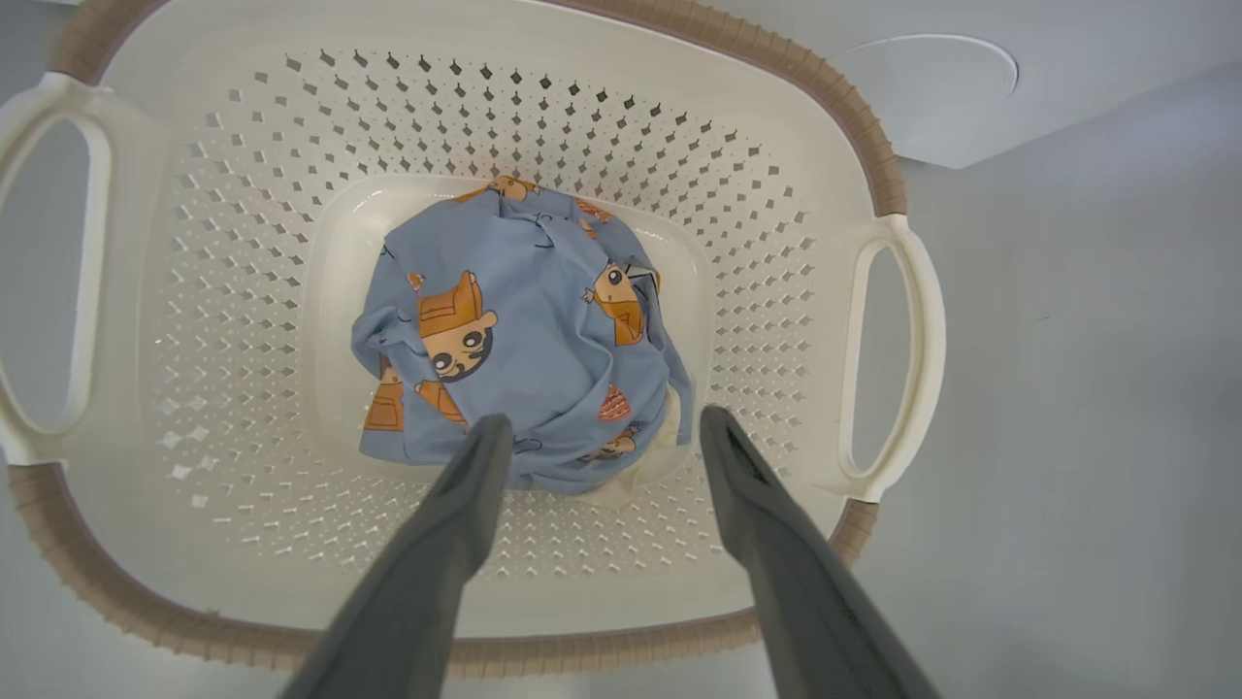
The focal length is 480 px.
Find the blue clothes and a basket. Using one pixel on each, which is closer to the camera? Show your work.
Blue clothes: at (535, 329), depth ≈ 23.8 cm
Basket: at (796, 88), depth ≈ 18.0 cm
Compare the depths: 18.0 < 23.8
Closer to the camera: basket
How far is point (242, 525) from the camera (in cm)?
19.1
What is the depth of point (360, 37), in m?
0.18
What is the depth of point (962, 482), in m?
0.38
